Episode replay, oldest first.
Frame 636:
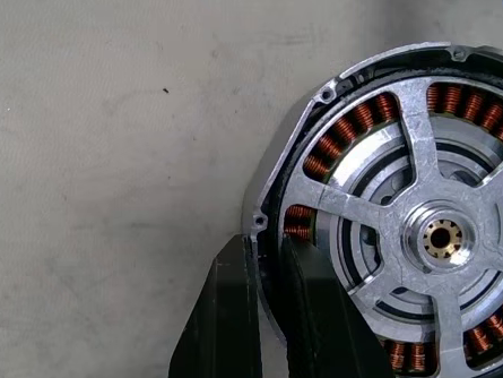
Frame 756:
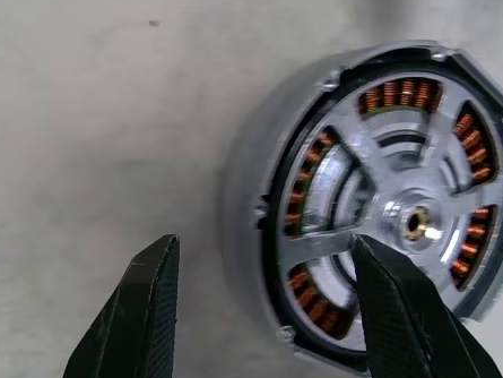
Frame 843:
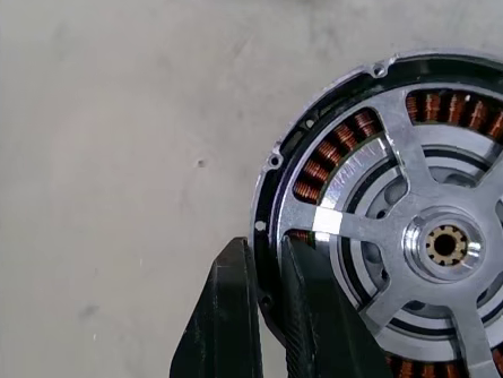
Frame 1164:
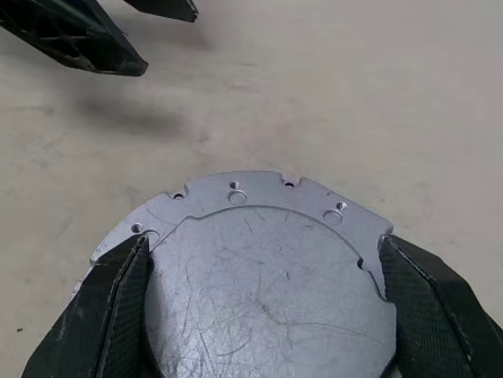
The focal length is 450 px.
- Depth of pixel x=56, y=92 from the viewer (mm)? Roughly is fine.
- About 203 mm.
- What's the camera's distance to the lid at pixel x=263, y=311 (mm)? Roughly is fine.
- Roughly 94 mm from the viewpoint.
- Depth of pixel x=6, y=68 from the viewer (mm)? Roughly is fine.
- It's roughly 211 mm from the lens.
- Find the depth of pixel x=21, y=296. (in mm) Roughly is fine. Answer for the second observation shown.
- The camera is 113 mm from pixel x=21, y=296.
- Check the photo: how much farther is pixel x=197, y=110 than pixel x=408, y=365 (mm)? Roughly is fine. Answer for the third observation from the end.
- Depth difference is 54 mm.
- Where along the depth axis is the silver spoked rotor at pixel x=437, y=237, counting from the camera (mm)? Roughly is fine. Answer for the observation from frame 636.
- 101 mm from the camera.
